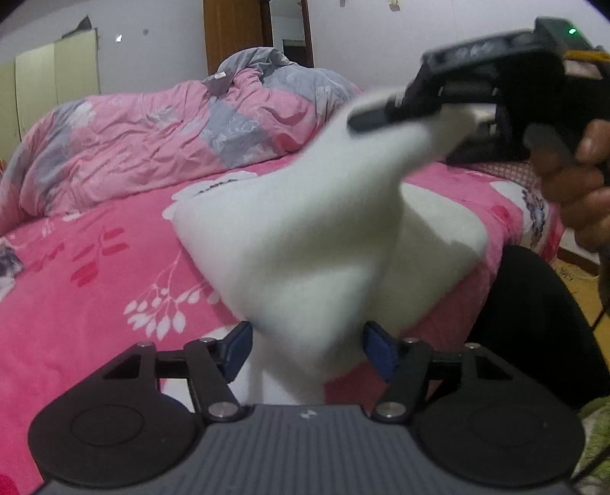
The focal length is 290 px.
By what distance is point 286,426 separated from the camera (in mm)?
55

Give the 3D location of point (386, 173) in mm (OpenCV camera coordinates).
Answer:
(40, -44, 135)

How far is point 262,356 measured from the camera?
16.5cm

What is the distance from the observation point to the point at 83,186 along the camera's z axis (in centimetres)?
60.0

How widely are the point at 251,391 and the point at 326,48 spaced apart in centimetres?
233.3

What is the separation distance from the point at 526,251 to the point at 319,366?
317mm

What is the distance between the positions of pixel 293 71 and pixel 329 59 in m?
1.301

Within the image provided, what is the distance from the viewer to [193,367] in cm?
7.9

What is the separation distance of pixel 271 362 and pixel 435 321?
0.124 metres

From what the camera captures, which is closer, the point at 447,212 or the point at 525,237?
the point at 447,212

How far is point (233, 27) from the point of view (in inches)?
73.96

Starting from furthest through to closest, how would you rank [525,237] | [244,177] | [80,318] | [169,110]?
[169,110], [244,177], [525,237], [80,318]

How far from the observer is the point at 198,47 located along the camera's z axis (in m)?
1.921

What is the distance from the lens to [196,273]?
0.260m

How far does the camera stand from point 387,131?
13.8 cm

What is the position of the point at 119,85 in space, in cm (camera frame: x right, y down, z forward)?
(-159.6, -150.1, 168.0)

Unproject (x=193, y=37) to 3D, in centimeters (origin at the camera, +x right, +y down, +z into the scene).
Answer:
(-104.2, -206.3, 184.9)

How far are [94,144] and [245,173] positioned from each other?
56.7cm

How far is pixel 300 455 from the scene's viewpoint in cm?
4.6

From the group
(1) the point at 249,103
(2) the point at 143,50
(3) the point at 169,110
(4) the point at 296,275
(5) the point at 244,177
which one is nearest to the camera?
(4) the point at 296,275

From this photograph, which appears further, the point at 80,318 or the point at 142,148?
the point at 142,148

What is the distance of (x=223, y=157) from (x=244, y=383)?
0.613 meters

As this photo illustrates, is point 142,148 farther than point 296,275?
Yes
